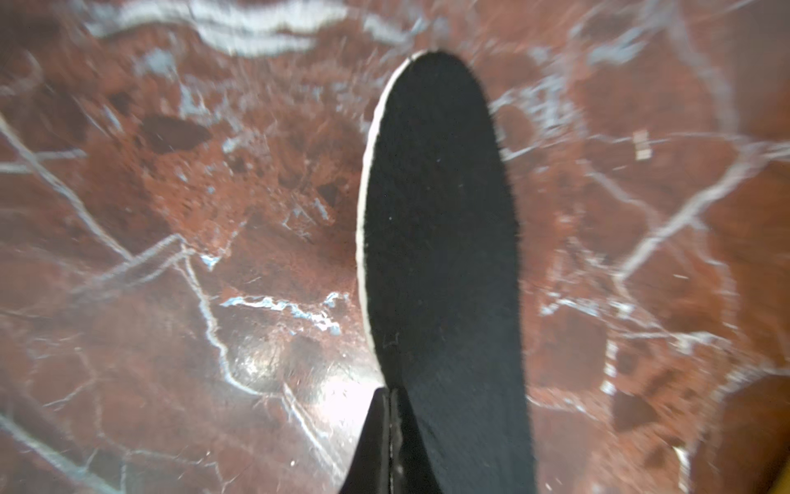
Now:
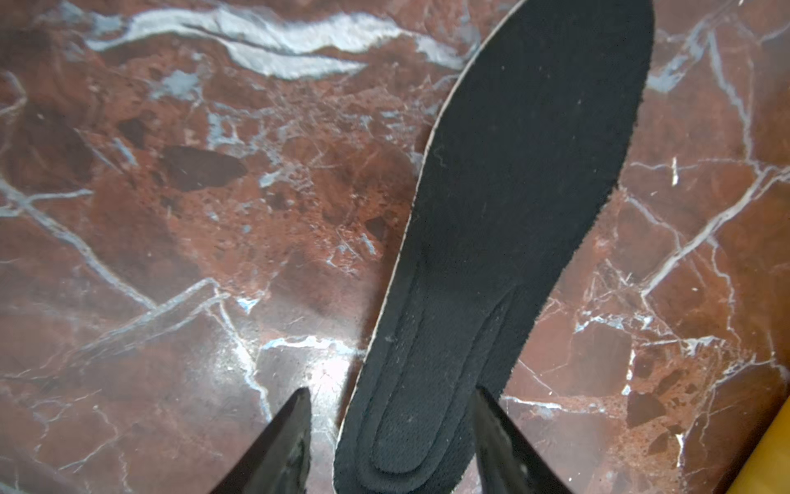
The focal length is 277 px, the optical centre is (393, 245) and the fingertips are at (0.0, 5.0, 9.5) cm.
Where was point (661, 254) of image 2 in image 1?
[635, 234]
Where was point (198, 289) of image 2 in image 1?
[168, 244]
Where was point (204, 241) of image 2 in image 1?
[174, 199]
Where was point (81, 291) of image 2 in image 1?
[72, 239]
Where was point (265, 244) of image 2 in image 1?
[226, 204]
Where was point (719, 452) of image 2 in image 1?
[736, 479]
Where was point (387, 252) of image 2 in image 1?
[339, 218]
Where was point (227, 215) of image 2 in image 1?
[194, 176]
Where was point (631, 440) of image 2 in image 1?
[619, 449]
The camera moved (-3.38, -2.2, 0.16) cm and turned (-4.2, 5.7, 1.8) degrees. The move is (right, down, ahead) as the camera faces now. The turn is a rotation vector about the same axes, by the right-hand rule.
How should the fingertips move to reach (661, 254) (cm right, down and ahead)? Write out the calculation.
In image 1: (635, 234)
Lens distortion: small
Corrected for the turn = (635, 234) rotated by (4.2, -5.7, -1.8) degrees = (591, 208)
Shift in x = 591 − 661 = -70 px
Pixels from centre = 591 − 393 = 198 px
Depth = (focal length × move right − pixels from centre × move ahead) / shift = (277 × (-3.38) − 198 × 0.16) / (-70) = (-936.26 − 31.68) / (-70) = -967.94 / (-70) = 13.8 cm
Right of the camera = (x − centre x) × depth / focal length = (661 − 393) × 13.8 / 277 = 13.4 cm
Down from the camera = (y − centre y) × depth / focal length = (254 − 245) × 13.8 / 277 = 0.4 cm
From the fingertips = (right, down, depth) − fingertips = (13.4, 0.4, 13.8) − (0.0, 5.0, 9.5) = (13.4, -4.6, 4.3) cm
Between the fingers? no
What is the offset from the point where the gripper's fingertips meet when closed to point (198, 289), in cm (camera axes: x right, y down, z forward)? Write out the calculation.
In image 1: (168, 244)
Lens distortion: small
Corrected for the turn = (168, 244) rotated by (4.2, -5.7, -1.8) degrees = (117, 231)
Shift in x = 117 − 198 = -81 px
Pixels from centre = 117 − 393 = -276 px
Depth = (focal length × move right − pixels from centre × move ahead) / shift = (277 × (-3.38) − (-276) × 0.16) / (-81) = (-936.26 − (-44.16)) / (-81) = -892.1 / (-81) = 11.0 cm
Right of the camera ≈ -7.7 cm
Down from the camera ≈ 1.6 cm
From the fingertips = (right, down, depth) − fingertips = (-7.7, 1.6, 11.0) − (0.0, 5.0, 9.5) = (-7.7, -3.4, 1.5) cm
Between the fingers? no
